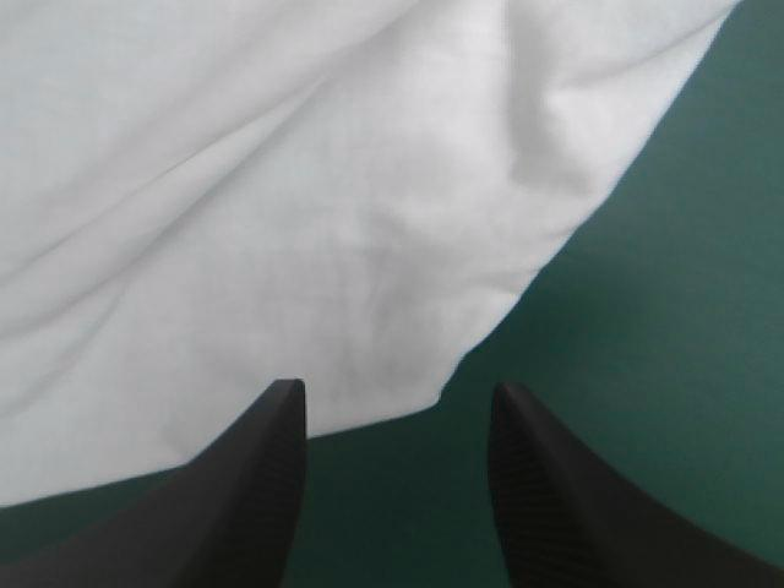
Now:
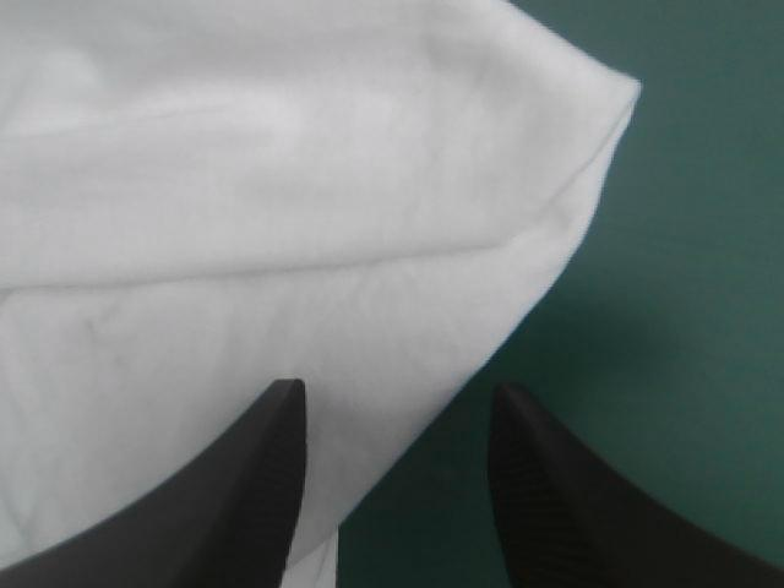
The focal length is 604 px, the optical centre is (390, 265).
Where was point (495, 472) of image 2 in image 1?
on the gripper
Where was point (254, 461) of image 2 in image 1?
on the gripper
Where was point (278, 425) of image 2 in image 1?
on the gripper
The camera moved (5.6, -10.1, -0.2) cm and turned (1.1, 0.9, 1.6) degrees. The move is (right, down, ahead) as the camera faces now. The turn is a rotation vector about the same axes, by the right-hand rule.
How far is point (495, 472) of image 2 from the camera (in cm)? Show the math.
In image 1: it moves with the camera, so can't triangulate
Depth by eye ≈ 11.4 cm
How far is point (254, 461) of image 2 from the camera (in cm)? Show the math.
In image 1: it moves with the camera, so can't triangulate
Depth by eye ≈ 8.7 cm
